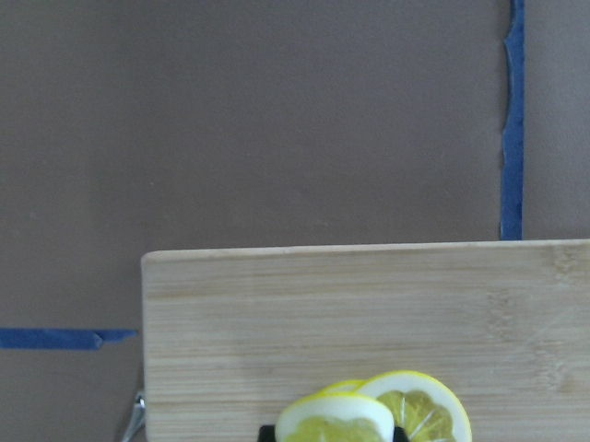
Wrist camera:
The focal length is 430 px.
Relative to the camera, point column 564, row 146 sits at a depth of 200 millimetres.
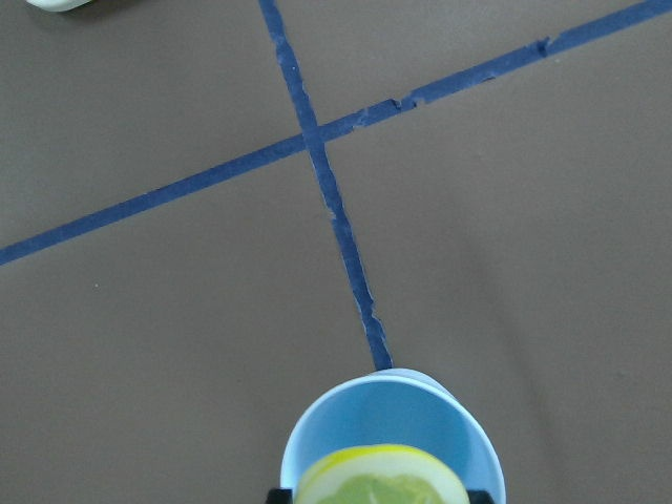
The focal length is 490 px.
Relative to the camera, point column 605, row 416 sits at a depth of 231 millimetres.
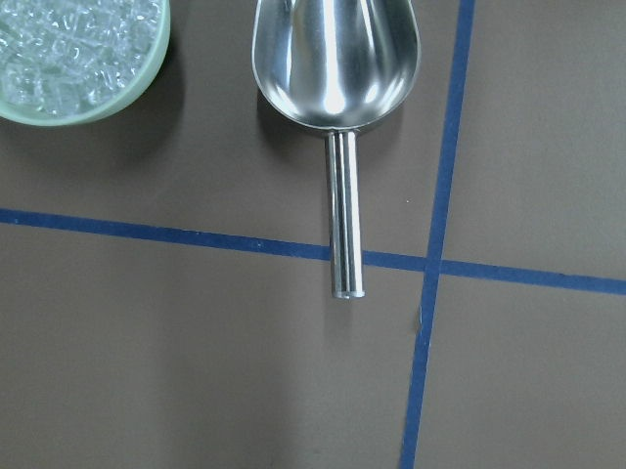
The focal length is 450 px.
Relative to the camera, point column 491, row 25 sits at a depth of 294 millimetres.
